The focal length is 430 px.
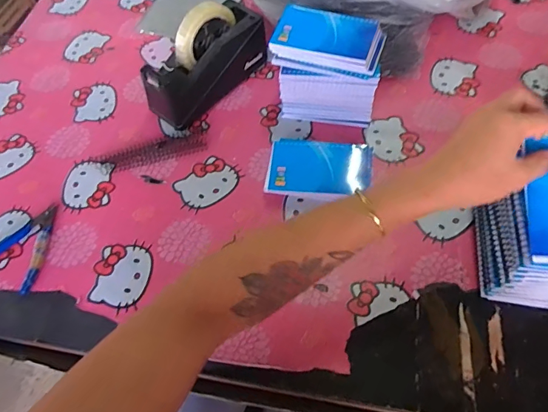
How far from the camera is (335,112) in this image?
640mm

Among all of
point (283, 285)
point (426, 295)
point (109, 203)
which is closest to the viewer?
point (283, 285)

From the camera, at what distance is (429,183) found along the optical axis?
36.9 centimetres

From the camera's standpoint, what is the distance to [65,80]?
74.8 centimetres

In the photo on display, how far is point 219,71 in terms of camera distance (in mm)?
652

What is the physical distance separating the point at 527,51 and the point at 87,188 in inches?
29.09

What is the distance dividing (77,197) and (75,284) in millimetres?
132

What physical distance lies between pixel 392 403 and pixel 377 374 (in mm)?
31

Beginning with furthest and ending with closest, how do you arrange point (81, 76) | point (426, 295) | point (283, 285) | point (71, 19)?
point (71, 19)
point (81, 76)
point (426, 295)
point (283, 285)

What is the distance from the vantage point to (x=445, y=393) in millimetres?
476

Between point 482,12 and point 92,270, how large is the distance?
2.488ft

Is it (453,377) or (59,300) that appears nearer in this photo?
(453,377)

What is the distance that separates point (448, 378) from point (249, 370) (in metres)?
0.22

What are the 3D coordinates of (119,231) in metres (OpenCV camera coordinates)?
(-0.209, 0.033, 0.596)

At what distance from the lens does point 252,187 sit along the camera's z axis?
61.4 centimetres

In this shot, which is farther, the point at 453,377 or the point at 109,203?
the point at 109,203

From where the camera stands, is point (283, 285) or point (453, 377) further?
point (453, 377)

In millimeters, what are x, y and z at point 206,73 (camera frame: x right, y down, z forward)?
(-101, -198, 637)

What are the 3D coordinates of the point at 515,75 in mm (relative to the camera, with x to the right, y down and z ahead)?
(393, -212, 686)

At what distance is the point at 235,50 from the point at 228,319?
1.448 feet

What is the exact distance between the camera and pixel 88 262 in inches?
22.69

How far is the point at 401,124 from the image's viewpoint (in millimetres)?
647

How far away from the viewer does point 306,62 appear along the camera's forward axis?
57.7 cm
